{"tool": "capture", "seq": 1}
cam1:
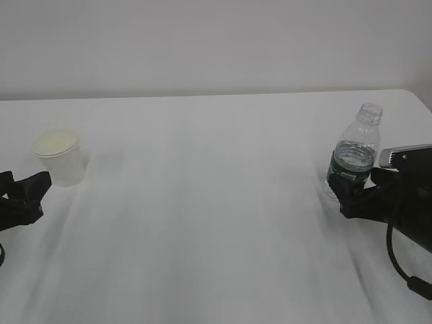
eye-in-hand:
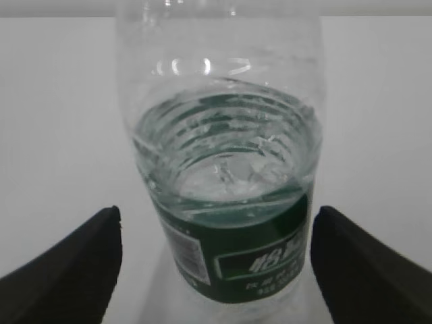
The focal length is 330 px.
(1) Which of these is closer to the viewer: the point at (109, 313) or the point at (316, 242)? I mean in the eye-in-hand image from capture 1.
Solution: point at (316, 242)
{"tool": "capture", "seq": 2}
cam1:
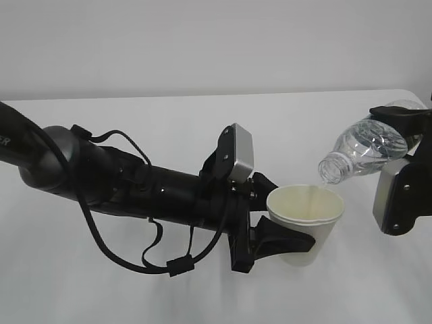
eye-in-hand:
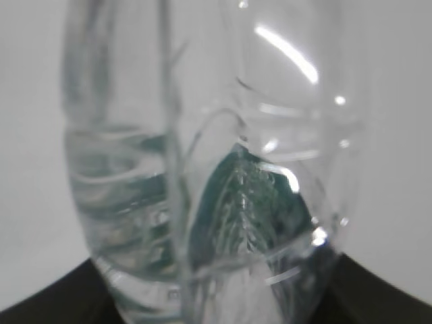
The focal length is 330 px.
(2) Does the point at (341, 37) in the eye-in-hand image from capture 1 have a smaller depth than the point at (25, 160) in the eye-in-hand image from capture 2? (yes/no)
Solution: no
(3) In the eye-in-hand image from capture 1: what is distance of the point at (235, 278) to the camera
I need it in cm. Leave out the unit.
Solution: 10.9
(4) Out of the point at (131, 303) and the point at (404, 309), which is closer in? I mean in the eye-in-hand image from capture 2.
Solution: point at (404, 309)
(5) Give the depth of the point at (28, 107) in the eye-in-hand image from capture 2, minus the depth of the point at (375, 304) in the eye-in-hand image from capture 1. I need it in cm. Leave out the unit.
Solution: 18.2
